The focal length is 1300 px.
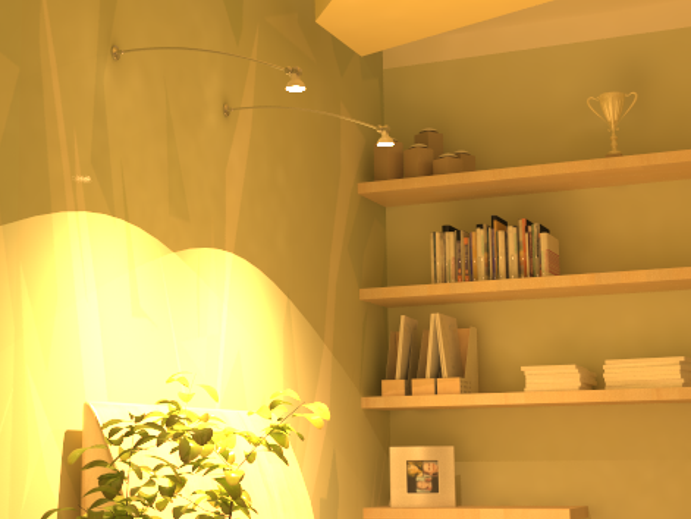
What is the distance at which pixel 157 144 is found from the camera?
3.50 metres

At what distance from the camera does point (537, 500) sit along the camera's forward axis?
4.77 meters

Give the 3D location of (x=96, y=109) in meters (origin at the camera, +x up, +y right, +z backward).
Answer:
(0.37, -0.62, -3.23)

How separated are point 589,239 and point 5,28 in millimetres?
2583

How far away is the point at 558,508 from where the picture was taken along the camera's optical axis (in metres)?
4.54

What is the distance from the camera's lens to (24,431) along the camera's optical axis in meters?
2.86

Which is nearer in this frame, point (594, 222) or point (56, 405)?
point (56, 405)

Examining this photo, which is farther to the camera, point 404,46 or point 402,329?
point 404,46

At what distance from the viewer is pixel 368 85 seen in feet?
16.6

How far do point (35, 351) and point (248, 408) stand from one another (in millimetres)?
1088

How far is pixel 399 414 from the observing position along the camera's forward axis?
5015mm

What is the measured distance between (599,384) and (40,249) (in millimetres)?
2450

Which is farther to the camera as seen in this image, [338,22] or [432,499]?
[432,499]

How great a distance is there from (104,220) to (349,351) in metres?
1.64

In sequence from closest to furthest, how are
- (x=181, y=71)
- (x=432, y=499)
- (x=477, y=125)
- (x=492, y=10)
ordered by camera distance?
(x=181, y=71) → (x=492, y=10) → (x=432, y=499) → (x=477, y=125)

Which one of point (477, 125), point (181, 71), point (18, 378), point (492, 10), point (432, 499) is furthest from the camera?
point (477, 125)

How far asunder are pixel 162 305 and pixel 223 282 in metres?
0.37

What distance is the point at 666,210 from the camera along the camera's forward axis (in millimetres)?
4736

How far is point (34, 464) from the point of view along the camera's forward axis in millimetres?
2886

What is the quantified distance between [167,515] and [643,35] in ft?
9.01

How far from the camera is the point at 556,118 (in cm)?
494

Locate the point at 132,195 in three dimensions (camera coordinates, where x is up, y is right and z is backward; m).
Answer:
(0.17, -0.55, -3.36)

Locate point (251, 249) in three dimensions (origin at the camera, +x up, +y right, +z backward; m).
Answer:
(0.03, -0.29, -4.00)
